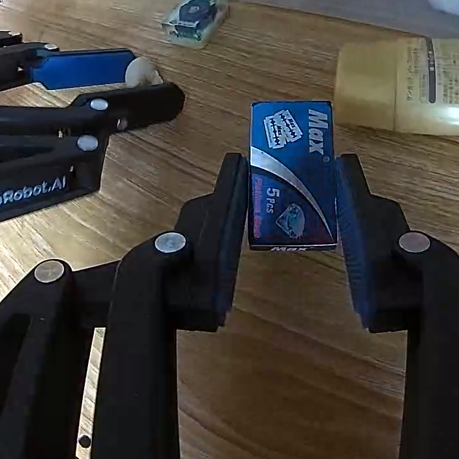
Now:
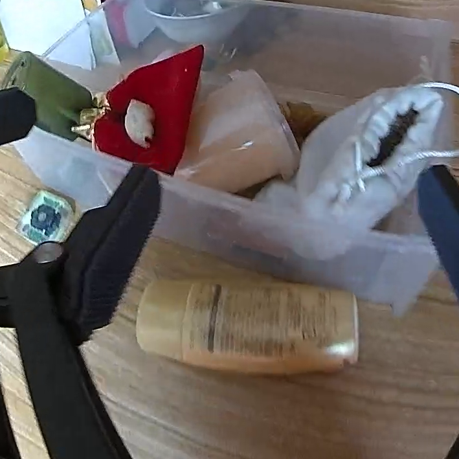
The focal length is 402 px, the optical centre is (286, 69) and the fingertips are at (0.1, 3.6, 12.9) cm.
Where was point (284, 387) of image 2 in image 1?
out of view
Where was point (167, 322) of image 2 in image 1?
[378, 77]
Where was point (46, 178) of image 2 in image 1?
out of view
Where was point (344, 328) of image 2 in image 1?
out of view
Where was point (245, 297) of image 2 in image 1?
out of view
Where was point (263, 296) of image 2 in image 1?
out of view
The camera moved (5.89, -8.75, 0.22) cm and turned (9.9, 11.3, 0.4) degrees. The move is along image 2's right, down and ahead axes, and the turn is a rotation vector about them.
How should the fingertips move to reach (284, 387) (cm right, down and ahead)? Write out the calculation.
In image 1: out of view, so can't triangulate
Estimated depth: about 14.5 cm
Right of the camera: about -0.1 cm
Down from the camera: about 15.0 cm
From the fingertips = (right, down, depth) - fingertips = (-0.1, 15.0, 14.5) - (0.1, 3.6, 12.9) = (-0.2, 11.4, 1.6) cm
Between the fingers? no
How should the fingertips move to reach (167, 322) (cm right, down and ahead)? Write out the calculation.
In image 1: (378, 77)
Lens distortion: too large to triangulate
Estimated depth: about 15.1 cm
Right of the camera: about -5.4 cm
Down from the camera: about 11.6 cm
From the fingertips = (right, down, depth) - fingertips = (-5.4, 11.6, 15.1) - (0.1, 3.6, 12.9) = (-5.5, 8.0, 2.2) cm
Between the fingers? no
